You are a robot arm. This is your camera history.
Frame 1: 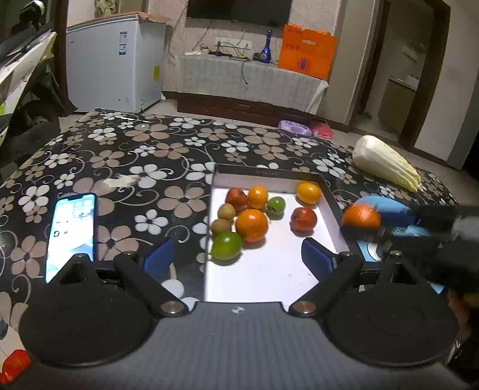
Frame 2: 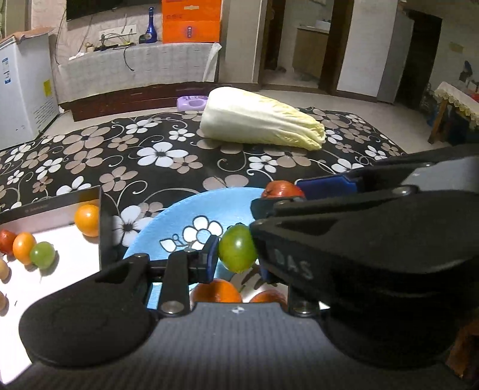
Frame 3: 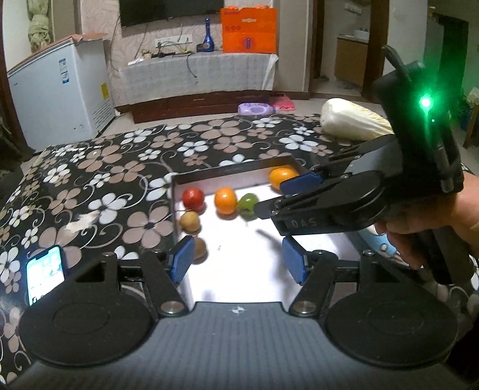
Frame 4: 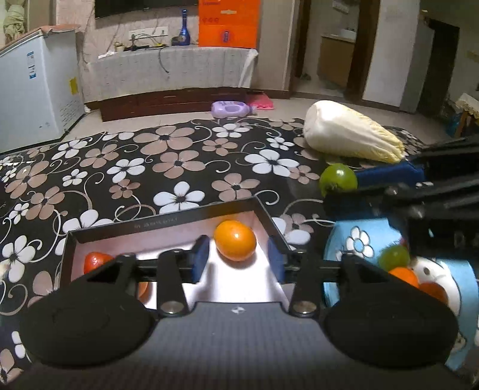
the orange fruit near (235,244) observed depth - 168mm.
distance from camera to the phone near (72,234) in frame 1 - 220mm.
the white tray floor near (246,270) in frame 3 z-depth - 222mm.
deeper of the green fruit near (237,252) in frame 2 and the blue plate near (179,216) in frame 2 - The blue plate.
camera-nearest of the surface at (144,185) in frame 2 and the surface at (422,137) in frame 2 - The surface at (144,185) in frame 2.
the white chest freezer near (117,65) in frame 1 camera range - 1396mm.
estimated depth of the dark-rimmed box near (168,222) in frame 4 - 181mm.
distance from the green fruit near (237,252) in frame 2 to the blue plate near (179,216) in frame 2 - 82mm.
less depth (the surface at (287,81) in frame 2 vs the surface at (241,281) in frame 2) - The surface at (241,281) in frame 2.
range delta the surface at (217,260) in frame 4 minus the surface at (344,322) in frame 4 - 144mm.
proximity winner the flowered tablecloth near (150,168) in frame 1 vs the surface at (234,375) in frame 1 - The surface at (234,375) in frame 1.
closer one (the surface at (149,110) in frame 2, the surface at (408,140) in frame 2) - The surface at (149,110) in frame 2.
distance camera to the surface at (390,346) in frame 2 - 33mm.
